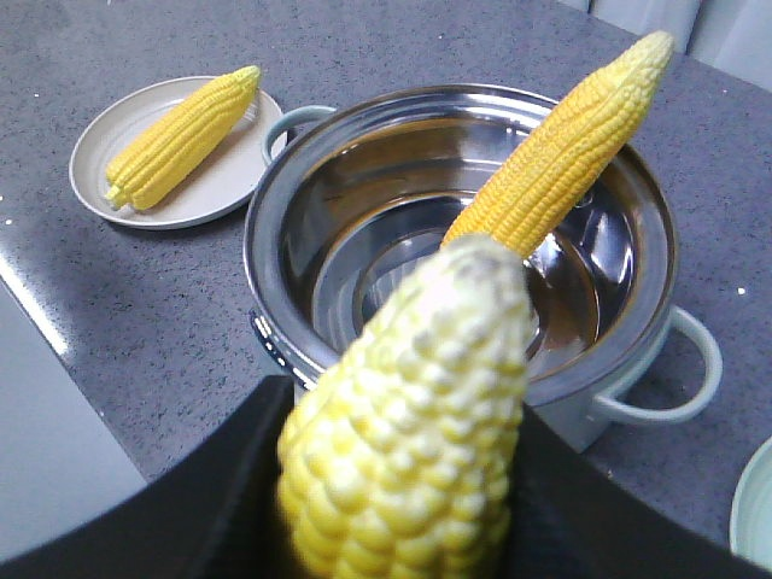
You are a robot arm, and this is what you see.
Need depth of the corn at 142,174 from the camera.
Somewhere near 50.5 cm.

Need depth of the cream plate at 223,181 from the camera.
Somewhere near 54.5 cm.

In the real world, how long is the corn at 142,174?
Somewhere around 18.5 cm.

